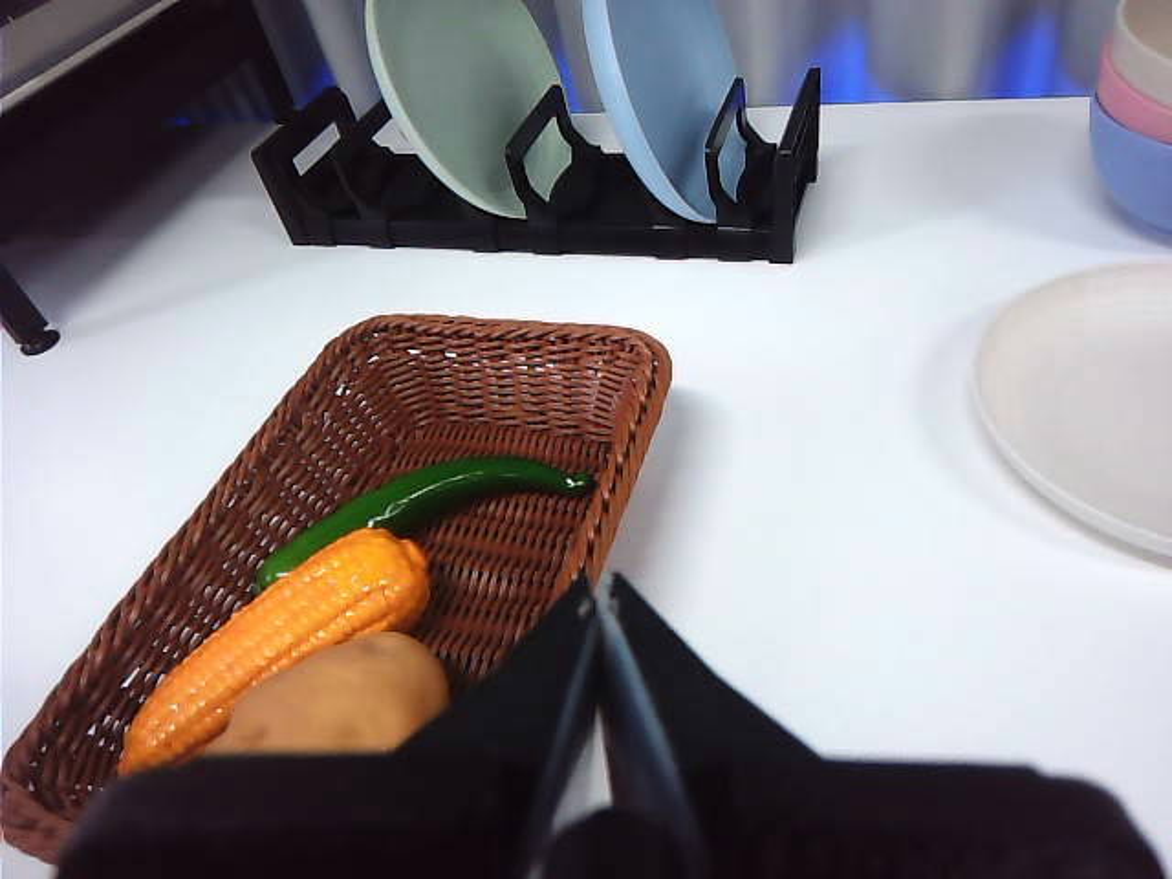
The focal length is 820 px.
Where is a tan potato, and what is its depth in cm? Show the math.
Pixel: (368, 691)
Opposite edges: (243, 694), (446, 691)
Size in pixels = sqrt((446 - 243)**2 + (694 - 691)**2) = 203 px
Actual size ~ 7.3 cm
Depth = focal length * actual size / size in pixels = 820 * 7.3 / 203 = 29.5 cm
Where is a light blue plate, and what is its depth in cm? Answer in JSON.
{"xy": [661, 55], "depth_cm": 56.6}
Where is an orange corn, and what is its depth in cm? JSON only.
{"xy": [363, 585], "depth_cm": 34.4}
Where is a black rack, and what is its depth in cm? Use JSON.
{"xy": [372, 196], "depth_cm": 67.8}
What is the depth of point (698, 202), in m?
0.560
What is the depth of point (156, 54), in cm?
71.9
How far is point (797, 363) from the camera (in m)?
0.493
